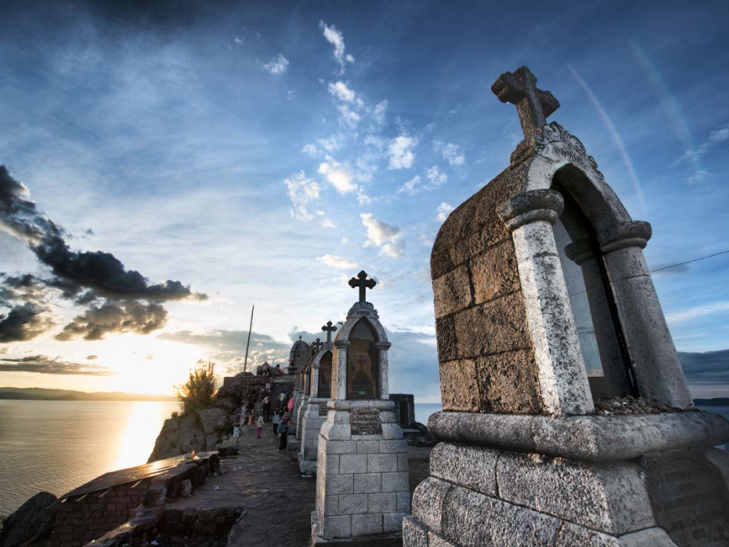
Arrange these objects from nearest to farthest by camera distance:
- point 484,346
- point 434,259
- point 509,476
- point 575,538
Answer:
point 575,538 < point 509,476 < point 484,346 < point 434,259

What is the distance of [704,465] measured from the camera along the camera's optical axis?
178 centimetres

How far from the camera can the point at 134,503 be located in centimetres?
719

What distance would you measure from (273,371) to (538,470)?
33.9 metres

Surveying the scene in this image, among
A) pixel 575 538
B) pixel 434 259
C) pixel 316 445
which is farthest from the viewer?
pixel 316 445

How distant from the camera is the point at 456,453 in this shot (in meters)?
2.20

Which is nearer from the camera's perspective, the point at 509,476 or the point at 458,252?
the point at 509,476

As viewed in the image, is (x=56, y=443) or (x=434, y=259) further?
(x=56, y=443)

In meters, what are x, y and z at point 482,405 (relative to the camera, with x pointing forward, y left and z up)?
(2.16, -0.76, -0.85)

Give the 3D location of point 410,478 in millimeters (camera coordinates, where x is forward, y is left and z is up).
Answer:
(8942, -1235, -5516)

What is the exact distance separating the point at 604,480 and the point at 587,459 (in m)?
0.09

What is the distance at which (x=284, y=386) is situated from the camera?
1058 inches

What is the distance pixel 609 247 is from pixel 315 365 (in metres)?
10.7

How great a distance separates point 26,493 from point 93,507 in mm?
31767

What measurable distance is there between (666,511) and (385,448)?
443 cm

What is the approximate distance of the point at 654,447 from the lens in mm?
1543

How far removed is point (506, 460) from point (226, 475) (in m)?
10.5

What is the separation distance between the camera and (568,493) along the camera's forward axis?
4.90ft

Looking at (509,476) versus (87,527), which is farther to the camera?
(87,527)

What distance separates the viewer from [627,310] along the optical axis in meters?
2.33

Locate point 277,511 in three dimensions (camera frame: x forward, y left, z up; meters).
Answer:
(6.94, 1.83, -5.01)

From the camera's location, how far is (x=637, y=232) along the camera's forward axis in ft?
7.69

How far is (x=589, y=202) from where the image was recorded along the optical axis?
8.37 ft
